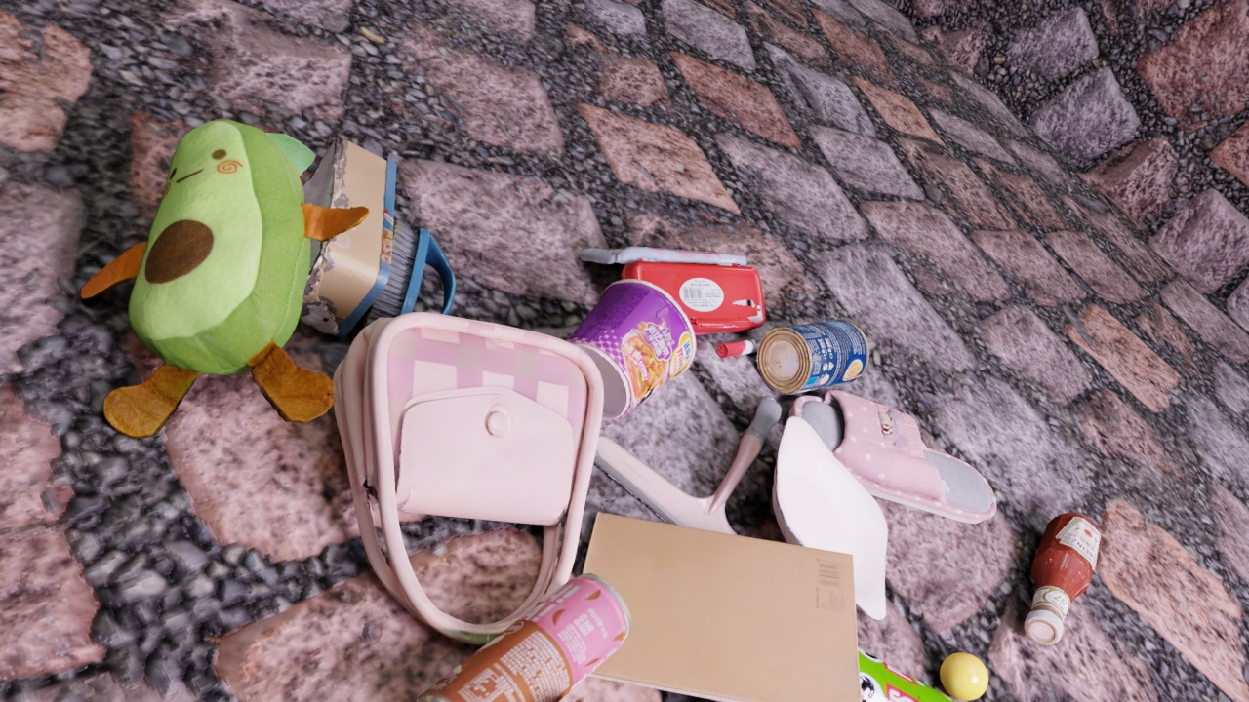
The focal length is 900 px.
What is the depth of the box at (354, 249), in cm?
75.5
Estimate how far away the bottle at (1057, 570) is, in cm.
95.7
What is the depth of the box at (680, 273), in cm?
99.7
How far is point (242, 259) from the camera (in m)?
0.58
